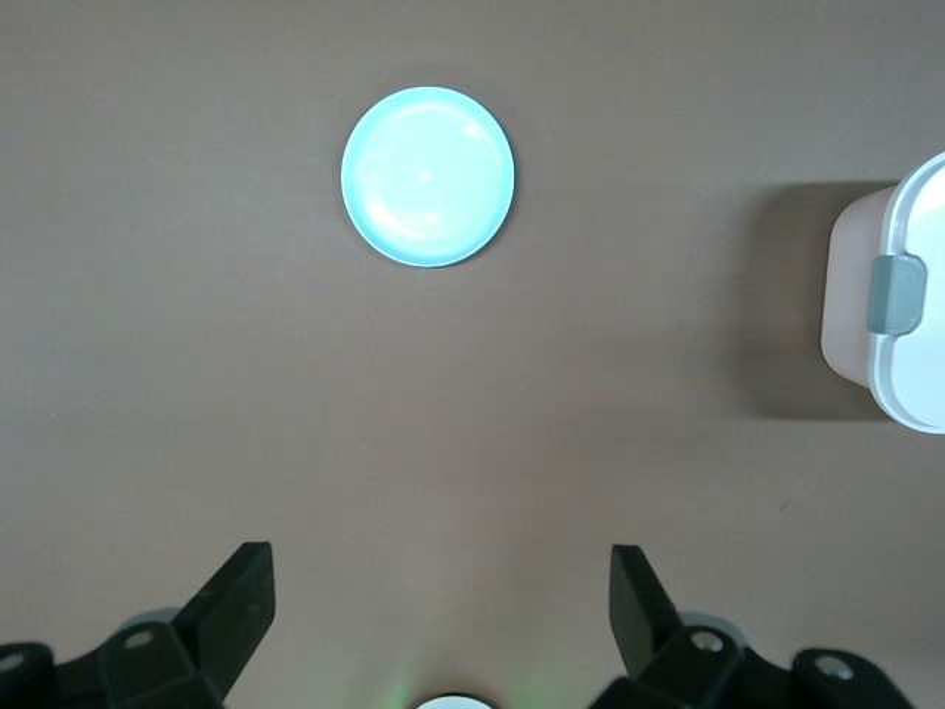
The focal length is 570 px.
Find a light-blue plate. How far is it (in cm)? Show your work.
Location: (430, 177)
Endpoints: (427, 87), (427, 266)
Size in the image = 266 - 87 = 179 px
Real size ≈ 18.5 cm
Distance = focal length × real size / size in the image = 570 × 18.5 / 179 = 58.9 cm
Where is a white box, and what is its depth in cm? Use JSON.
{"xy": [901, 356], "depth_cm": 47.6}
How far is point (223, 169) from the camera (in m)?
0.634
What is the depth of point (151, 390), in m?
0.681
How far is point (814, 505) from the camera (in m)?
0.659
